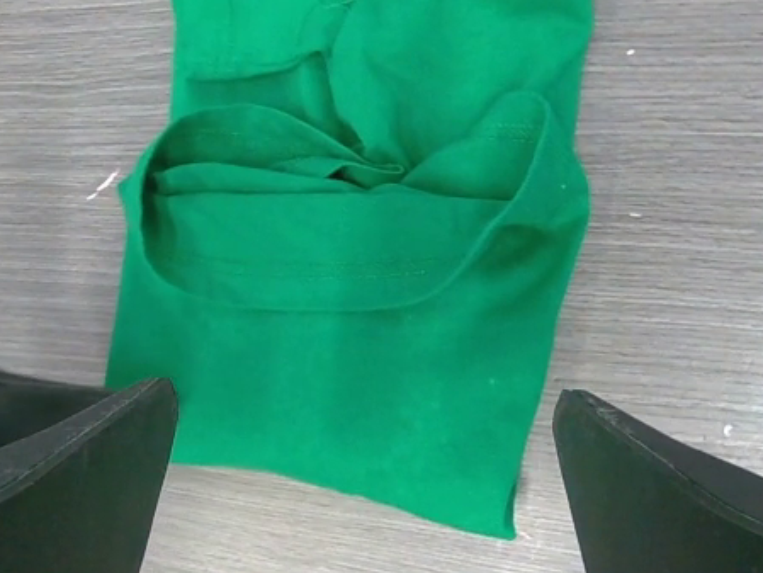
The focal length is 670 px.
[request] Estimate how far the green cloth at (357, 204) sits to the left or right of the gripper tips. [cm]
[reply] Left 0.4 cm
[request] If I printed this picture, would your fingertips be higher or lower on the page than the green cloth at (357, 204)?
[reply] Lower
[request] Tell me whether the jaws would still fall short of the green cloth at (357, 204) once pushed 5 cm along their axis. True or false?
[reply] True
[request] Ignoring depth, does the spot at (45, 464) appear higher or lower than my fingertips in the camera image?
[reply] Lower
